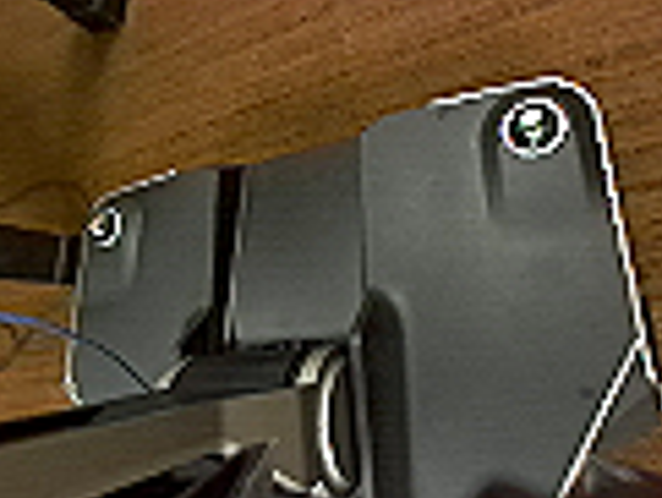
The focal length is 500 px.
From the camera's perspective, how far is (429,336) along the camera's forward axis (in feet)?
1.442

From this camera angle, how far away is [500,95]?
459mm

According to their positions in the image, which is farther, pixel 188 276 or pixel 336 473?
pixel 188 276

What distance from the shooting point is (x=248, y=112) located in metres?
0.722

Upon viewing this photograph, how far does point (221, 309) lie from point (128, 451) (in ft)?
1.016

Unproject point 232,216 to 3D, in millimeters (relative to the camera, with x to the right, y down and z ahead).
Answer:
(-120, -40, 616)

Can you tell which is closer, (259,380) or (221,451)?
(221,451)

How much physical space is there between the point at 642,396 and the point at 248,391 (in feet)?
0.999

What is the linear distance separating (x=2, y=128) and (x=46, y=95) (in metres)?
0.140

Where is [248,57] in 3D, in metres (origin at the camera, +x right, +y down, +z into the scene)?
(-0.124, -0.294, 0.766)

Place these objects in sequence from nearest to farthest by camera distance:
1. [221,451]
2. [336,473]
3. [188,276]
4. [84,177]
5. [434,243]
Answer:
[221,451] < [336,473] < [434,243] < [188,276] < [84,177]

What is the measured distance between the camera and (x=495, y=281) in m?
0.430

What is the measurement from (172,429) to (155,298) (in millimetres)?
342

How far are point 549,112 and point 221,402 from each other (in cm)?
36.0

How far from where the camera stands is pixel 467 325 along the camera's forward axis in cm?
43.0

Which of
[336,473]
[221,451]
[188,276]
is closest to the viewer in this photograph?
[221,451]

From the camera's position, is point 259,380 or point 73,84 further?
point 73,84

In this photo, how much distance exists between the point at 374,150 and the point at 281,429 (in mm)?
293

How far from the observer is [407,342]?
1.458 ft

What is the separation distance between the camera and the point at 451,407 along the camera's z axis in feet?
1.371

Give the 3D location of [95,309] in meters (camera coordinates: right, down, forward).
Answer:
(-0.302, 0.078, 0.656)

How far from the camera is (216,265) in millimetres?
583

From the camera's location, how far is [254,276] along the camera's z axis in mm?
587
